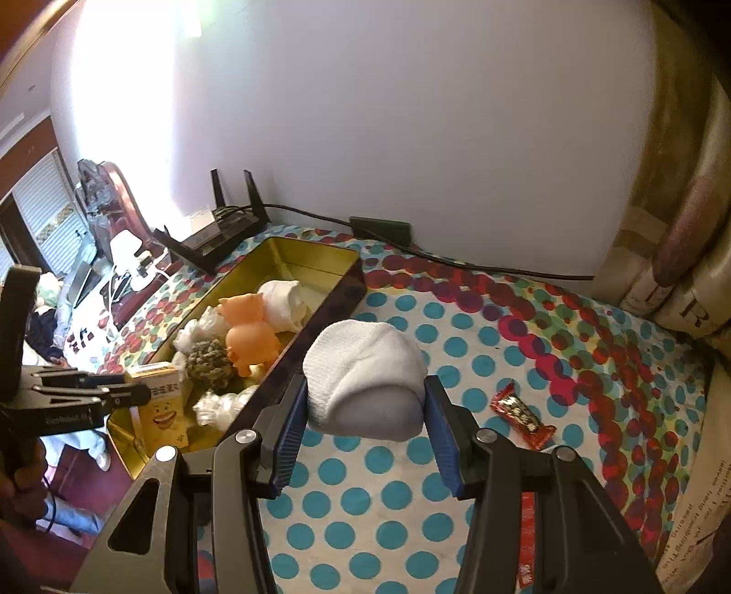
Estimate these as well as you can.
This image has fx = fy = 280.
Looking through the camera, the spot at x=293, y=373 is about 9.7 in away.
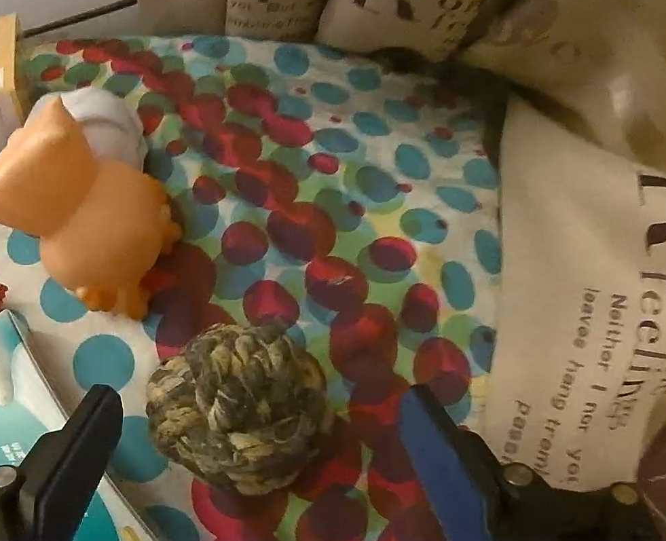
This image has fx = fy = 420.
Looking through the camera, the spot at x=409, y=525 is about 5.6 in away.
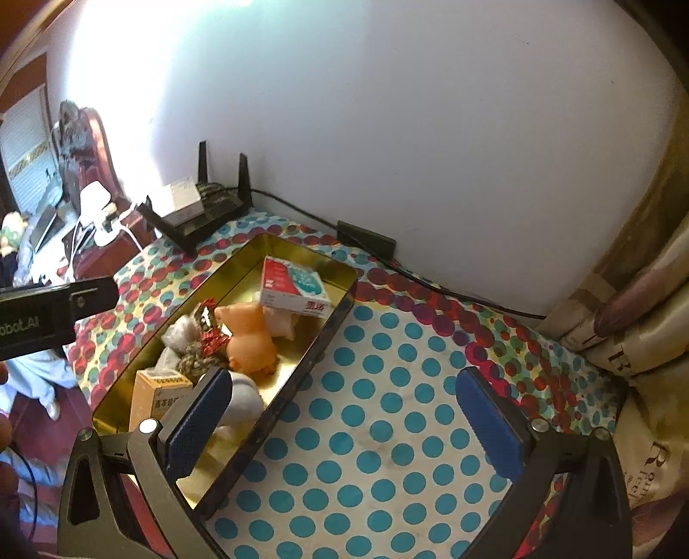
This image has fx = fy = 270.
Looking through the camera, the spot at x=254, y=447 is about 8.2 in away.
